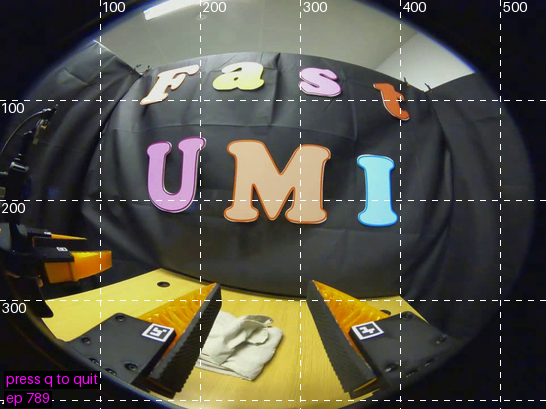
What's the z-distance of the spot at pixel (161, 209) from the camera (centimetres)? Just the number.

64.2

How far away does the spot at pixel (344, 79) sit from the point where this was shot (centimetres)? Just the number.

56.2

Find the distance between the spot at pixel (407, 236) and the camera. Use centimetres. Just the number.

56.8

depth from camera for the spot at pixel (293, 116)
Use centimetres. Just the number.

57.8

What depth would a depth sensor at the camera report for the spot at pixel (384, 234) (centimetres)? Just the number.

58.0

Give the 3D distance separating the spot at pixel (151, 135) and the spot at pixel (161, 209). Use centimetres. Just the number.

38.0

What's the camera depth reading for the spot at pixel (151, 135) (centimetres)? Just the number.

61.4

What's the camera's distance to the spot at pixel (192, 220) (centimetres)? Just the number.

65.1

